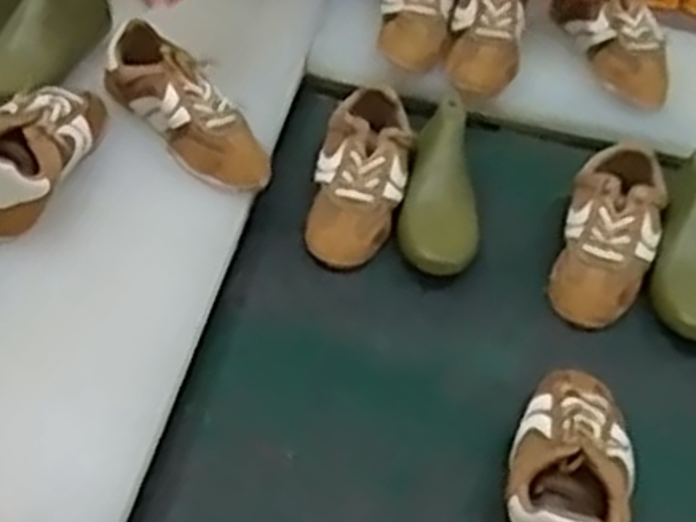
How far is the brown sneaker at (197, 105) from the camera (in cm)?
99.5
